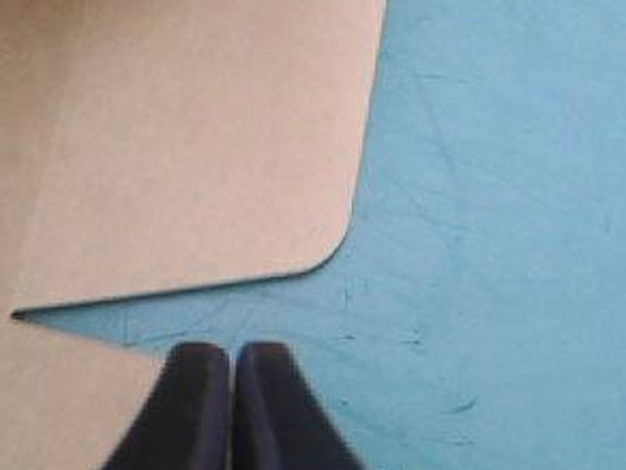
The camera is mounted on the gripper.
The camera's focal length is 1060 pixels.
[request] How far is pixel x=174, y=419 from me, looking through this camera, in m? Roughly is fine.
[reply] Around 0.10 m.
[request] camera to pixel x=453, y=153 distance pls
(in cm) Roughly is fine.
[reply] The depth is 35 cm.
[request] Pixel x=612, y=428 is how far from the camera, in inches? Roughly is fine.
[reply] 13 in from the camera.
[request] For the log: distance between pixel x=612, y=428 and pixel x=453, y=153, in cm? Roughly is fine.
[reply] Roughly 9 cm in a straight line.
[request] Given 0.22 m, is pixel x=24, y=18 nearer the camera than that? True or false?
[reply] False.
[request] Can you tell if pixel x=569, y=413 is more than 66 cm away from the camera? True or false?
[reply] False.
